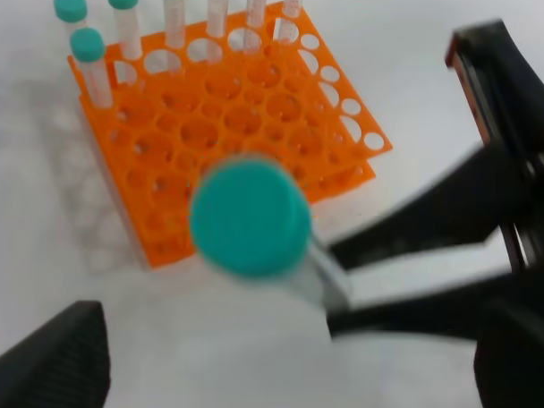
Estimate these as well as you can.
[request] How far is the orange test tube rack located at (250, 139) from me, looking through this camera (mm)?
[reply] Its depth is about 419 mm.
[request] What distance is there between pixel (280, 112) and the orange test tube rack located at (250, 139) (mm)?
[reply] My estimate is 40 mm.
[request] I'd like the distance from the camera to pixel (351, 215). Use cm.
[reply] Close to 46 cm.
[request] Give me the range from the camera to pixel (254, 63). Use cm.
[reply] I'd estimate 46 cm.
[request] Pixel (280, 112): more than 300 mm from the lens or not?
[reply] yes
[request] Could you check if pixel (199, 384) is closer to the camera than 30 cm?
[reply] no
